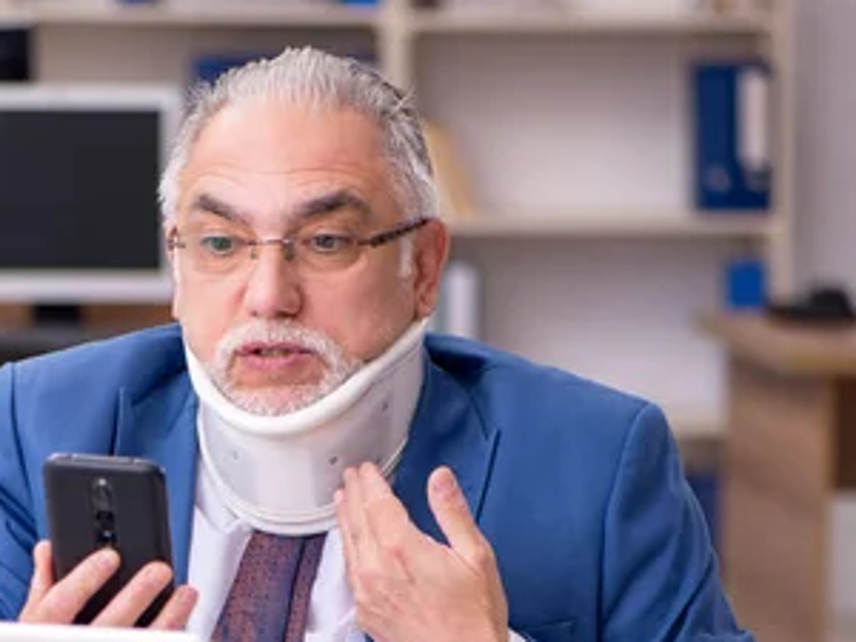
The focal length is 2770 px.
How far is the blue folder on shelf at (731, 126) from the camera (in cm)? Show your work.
Opposite edges: (730, 61), (733, 210)
True size ≈ 32.7 cm
Apparent size = √((733 − 730)² + (210 − 61)²) = 149 px
Distance = focal length × true size ÷ apparent size = 2770 × 32.7 ÷ 149 = 607.9 cm
